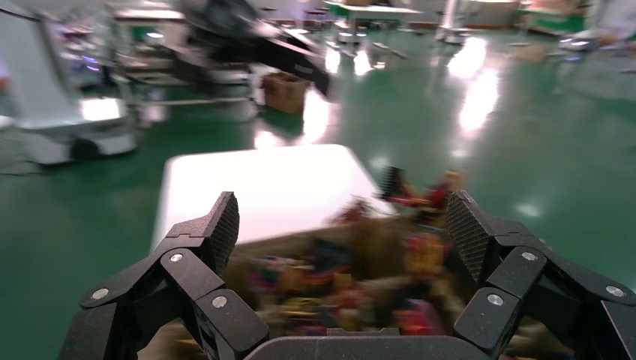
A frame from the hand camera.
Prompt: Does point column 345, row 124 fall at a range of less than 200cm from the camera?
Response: nope

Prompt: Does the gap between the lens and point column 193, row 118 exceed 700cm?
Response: nope

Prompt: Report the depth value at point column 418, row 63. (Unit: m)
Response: around 4.979m

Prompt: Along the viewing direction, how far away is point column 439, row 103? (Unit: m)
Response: around 3.605m

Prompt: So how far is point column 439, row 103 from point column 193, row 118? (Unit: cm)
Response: around 255.8cm

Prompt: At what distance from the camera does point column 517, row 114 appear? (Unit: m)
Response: around 3.501m

